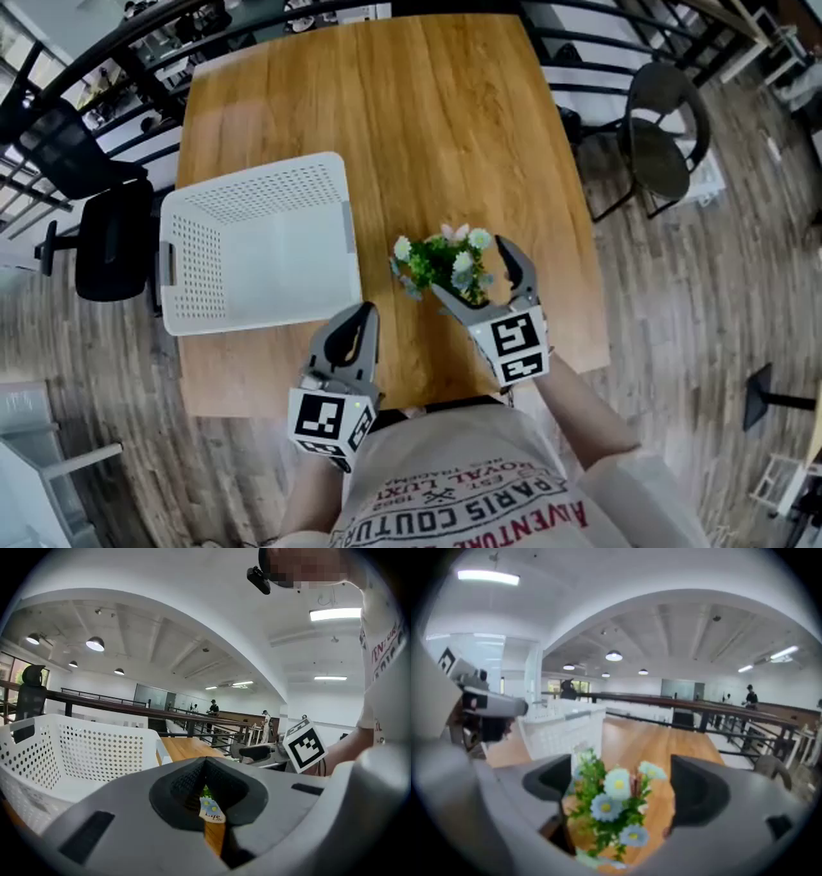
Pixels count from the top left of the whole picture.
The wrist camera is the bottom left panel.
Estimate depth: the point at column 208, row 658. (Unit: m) approximately 4.173 m
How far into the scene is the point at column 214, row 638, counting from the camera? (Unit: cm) approximately 125.0 cm
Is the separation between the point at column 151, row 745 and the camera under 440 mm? yep
